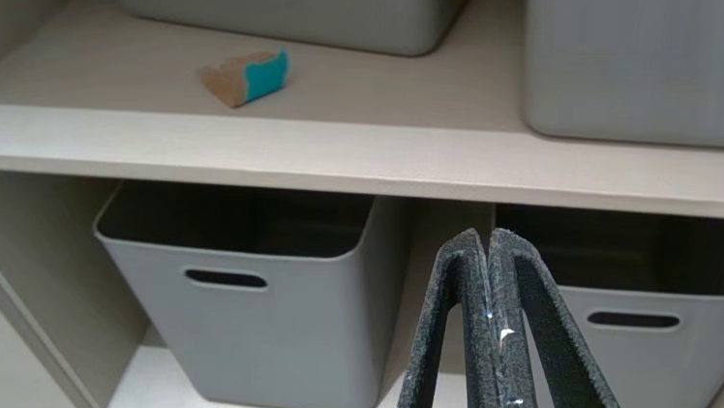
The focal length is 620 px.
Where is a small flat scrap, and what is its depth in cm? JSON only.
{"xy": [247, 78], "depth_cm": 50.3}
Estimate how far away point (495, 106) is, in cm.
51.3
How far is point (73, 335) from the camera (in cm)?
69.0
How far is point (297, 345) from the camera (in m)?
0.657
